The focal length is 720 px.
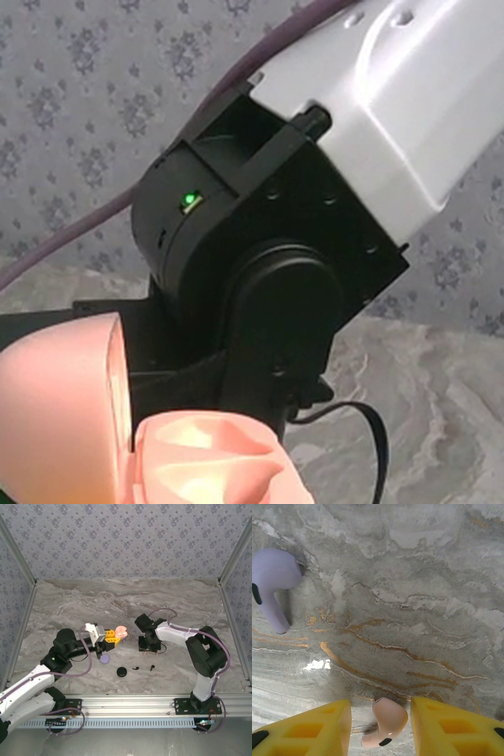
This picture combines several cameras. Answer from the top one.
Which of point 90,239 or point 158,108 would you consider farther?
point 90,239

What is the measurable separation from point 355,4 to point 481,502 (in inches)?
14.66

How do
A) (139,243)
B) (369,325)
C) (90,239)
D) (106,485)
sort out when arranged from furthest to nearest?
(90,239) > (369,325) > (139,243) > (106,485)

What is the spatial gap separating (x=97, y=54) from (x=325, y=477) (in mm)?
512

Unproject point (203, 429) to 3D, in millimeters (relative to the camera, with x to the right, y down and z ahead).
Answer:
(-6, 22, 86)

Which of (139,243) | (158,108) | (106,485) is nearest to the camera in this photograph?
(106,485)

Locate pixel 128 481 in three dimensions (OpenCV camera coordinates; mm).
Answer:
(-14, 25, 76)

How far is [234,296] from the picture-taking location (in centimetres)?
19.8

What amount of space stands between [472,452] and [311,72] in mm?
399

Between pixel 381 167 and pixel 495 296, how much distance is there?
58.3 centimetres

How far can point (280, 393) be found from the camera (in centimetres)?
21.6

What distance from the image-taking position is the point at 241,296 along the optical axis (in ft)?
0.643

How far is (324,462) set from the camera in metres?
0.516

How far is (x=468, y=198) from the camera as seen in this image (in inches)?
28.39

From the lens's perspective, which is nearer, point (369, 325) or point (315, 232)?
point (315, 232)

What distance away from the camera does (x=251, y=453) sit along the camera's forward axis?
0.083 m

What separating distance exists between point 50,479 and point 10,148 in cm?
84.4

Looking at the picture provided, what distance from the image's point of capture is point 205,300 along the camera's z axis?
0.207m

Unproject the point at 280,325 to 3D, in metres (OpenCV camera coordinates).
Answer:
(0.008, 0.021, 0.203)

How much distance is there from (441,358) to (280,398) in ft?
1.527

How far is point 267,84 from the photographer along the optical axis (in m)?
0.235

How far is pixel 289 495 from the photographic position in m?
0.076
